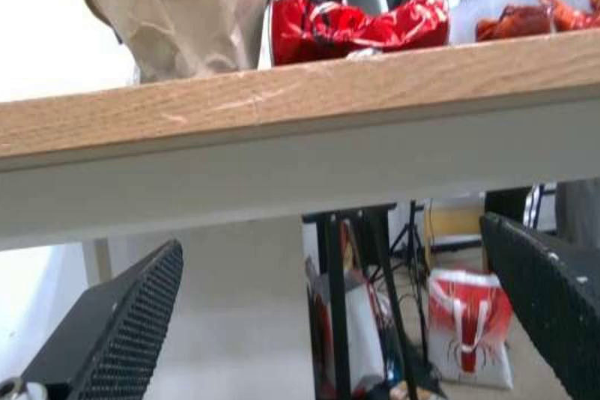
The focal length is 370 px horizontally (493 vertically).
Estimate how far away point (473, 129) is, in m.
0.283
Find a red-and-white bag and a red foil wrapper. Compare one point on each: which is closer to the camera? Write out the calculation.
Red-and-white bag: at (469, 305), depth ≈ 131.6 cm
Red foil wrapper: at (309, 32), depth ≈ 25.4 cm
Comparison: 25.4 < 131.6
Closer to the camera: red foil wrapper
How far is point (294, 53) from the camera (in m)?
0.258
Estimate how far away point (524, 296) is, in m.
0.101
